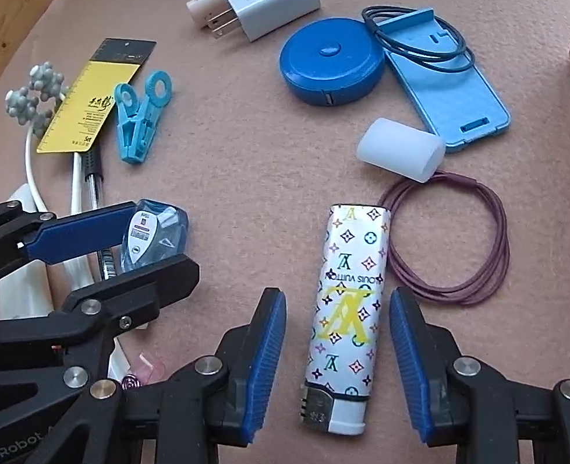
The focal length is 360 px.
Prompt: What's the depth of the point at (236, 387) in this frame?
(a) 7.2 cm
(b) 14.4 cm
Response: (a) 7.2 cm

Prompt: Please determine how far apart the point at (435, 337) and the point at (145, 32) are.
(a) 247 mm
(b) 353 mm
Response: (a) 247 mm

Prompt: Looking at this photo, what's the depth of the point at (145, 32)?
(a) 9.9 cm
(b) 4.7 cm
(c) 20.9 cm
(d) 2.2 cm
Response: (c) 20.9 cm

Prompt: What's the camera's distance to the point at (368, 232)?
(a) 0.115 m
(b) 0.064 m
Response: (a) 0.115 m

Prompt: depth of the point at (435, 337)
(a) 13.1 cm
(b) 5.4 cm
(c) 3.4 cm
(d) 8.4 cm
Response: (d) 8.4 cm

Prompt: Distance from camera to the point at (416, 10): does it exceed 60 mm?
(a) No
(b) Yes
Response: (b) Yes

